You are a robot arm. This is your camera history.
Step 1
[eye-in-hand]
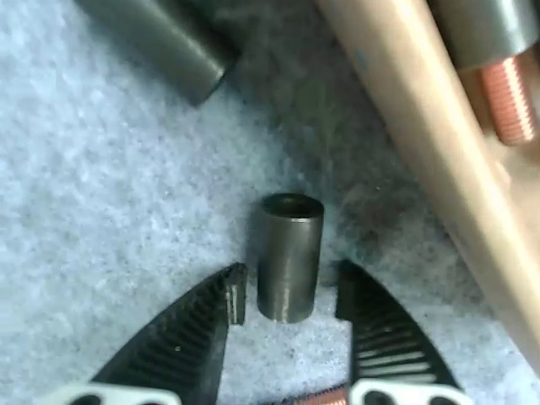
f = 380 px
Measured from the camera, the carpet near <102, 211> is 11.2 centimetres away.
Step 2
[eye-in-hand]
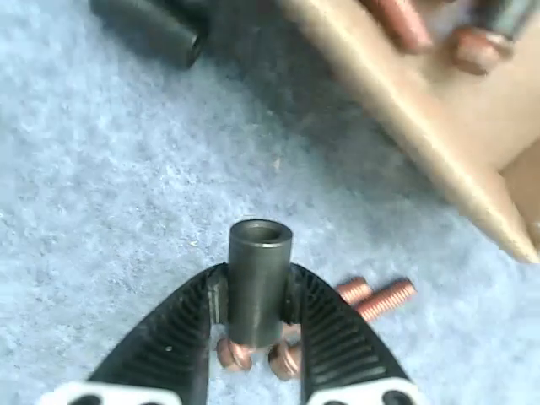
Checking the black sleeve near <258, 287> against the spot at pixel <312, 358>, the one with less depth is the spot at pixel <312, 358>.
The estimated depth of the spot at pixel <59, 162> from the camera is 14.6 centimetres.
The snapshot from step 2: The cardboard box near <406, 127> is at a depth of 9.3 centimetres.
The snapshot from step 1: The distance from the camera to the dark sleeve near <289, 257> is 9.9 centimetres.
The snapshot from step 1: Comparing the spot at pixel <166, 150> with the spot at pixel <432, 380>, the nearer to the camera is the spot at pixel <432, 380>.
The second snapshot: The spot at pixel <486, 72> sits 12.7 centimetres from the camera.
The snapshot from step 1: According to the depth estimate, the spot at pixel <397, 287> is 12.2 centimetres from the camera.
